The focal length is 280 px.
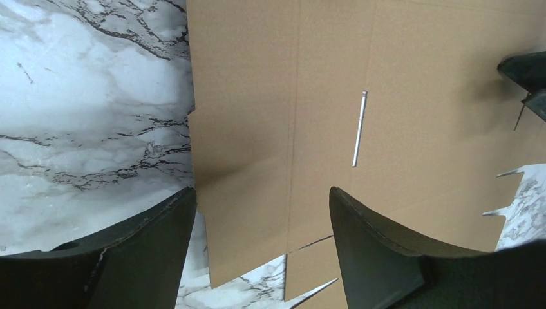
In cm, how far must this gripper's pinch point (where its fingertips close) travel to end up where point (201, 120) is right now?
5.1

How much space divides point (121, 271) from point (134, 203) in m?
0.084

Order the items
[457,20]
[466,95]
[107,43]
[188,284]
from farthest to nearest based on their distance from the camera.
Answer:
[466,95] → [457,20] → [188,284] → [107,43]

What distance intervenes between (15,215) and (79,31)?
0.089m

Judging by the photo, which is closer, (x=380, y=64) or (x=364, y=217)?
(x=364, y=217)

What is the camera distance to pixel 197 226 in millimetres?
176

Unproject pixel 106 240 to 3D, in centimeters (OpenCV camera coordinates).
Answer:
(-4.8, 2.4, 7.9)

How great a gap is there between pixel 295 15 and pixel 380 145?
0.126 meters

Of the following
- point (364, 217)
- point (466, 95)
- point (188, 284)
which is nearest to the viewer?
point (364, 217)

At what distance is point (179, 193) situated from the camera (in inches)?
5.22

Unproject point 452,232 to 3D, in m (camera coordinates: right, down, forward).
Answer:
(0.228, 0.096, 0.356)

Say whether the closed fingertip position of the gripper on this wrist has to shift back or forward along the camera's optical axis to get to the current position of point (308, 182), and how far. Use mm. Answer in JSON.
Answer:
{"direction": "forward", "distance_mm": 56}

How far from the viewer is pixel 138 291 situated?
3.34 inches

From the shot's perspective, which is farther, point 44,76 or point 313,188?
point 313,188

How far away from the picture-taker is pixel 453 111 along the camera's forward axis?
26.1cm

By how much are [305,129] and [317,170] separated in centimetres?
3.6

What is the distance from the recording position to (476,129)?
29.3 cm

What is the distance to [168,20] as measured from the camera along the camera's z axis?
0.128m

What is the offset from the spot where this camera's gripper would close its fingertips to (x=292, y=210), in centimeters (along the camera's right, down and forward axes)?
(2.0, 2.1, 5.9)

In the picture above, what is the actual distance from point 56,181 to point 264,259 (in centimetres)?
14.2

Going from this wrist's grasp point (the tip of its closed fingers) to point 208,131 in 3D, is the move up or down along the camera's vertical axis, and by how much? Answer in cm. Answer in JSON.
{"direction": "up", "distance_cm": 3.3}

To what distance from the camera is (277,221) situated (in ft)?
0.674

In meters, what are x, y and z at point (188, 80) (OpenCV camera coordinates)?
(-0.044, -0.040, 0.142)

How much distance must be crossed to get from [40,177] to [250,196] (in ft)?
0.360

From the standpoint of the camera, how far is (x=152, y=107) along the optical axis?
0.456 feet

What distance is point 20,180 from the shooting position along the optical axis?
124 millimetres

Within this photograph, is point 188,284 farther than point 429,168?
No
